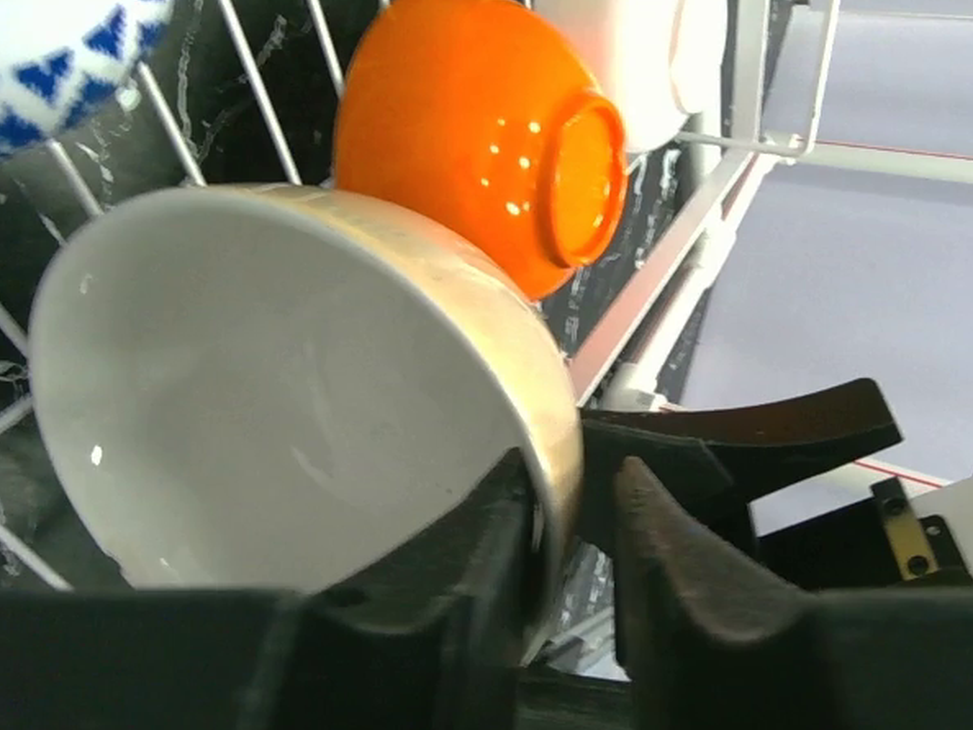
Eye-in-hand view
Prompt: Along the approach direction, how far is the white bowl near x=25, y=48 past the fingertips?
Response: 0.5 inches

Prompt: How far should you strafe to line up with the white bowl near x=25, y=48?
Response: 2.9 inches to the left

